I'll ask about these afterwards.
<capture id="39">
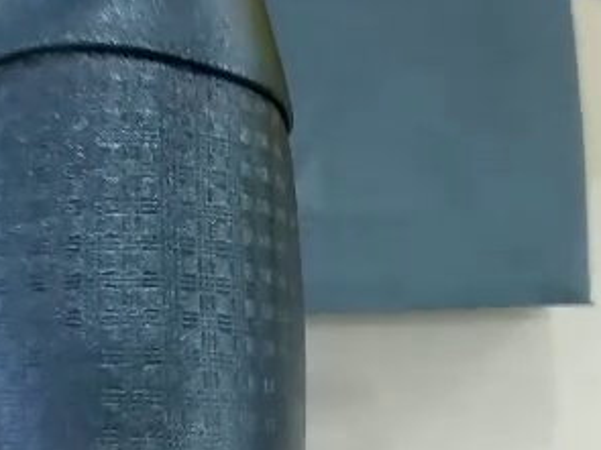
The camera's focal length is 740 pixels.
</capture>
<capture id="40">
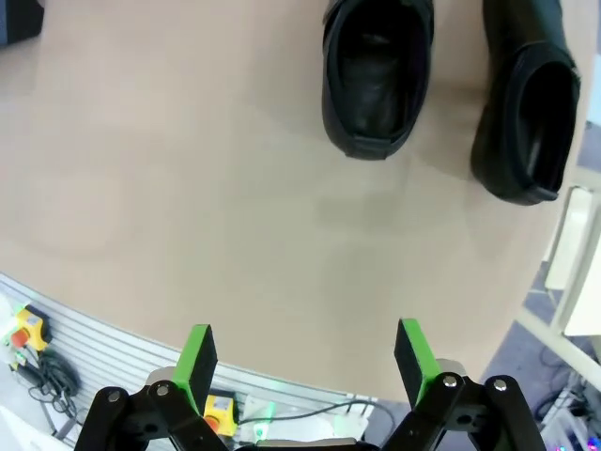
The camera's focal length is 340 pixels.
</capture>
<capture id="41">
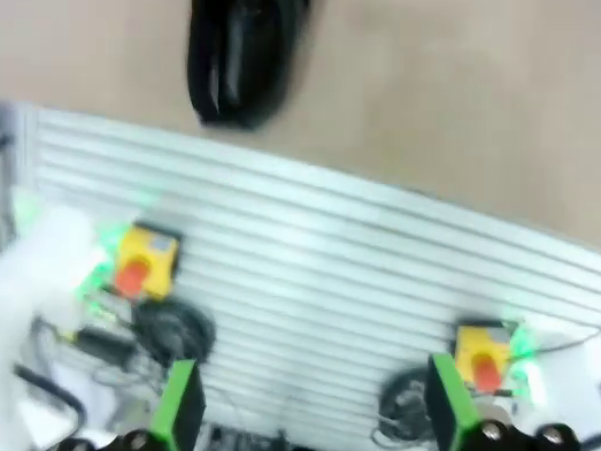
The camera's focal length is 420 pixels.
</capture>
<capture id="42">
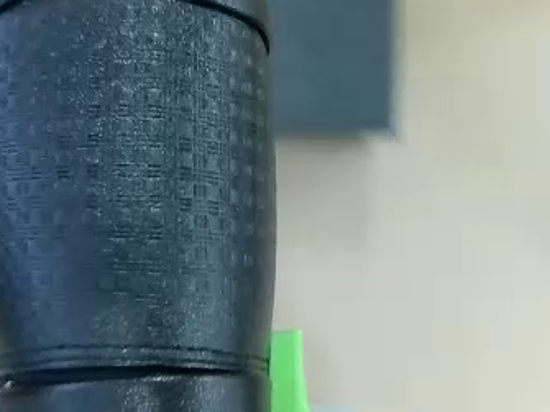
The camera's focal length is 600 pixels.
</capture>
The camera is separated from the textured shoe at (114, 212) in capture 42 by nine centimetres.
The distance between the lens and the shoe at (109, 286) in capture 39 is ten centimetres.
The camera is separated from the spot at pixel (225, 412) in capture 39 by ten centimetres.
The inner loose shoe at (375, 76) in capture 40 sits twenty-eight centimetres from the camera.
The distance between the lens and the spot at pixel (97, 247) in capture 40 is thirty-eight centimetres.
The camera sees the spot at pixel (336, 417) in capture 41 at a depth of seventy-one centimetres.
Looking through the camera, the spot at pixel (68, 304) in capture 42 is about nine centimetres away.
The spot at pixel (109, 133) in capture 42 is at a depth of ten centimetres.
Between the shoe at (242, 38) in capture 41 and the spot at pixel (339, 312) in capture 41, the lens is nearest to the shoe at (242, 38) in capture 41.
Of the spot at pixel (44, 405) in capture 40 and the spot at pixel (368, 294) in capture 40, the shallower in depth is the spot at pixel (368, 294) in capture 40.
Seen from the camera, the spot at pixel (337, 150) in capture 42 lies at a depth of forty-two centimetres.
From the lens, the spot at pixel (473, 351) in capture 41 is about fifty-two centimetres away.
